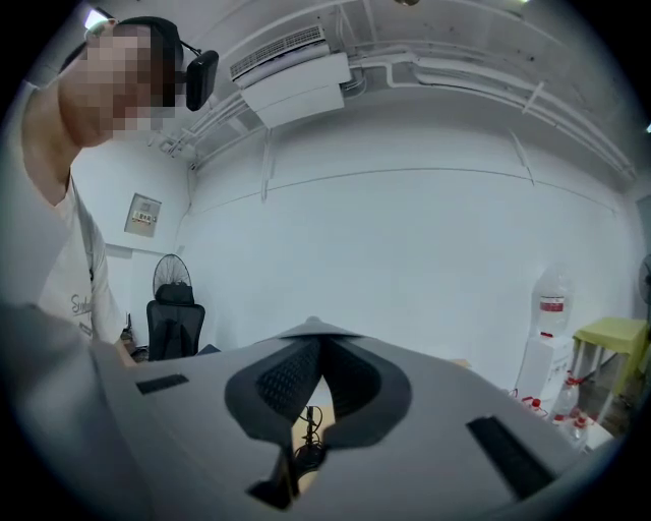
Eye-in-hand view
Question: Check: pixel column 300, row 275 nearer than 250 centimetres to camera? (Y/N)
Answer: Y.

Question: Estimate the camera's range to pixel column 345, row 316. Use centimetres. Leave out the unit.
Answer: 103.4

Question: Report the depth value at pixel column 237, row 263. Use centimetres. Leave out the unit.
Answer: 143.7

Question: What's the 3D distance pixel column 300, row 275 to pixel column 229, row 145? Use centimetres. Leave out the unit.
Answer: 222.4

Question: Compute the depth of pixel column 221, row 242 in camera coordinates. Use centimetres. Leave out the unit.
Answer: 157.7

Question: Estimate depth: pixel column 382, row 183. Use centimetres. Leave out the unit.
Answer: 107.8

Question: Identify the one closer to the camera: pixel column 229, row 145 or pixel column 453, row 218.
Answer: pixel column 453, row 218

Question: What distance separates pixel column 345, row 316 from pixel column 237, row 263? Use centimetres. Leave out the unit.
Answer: 117.3

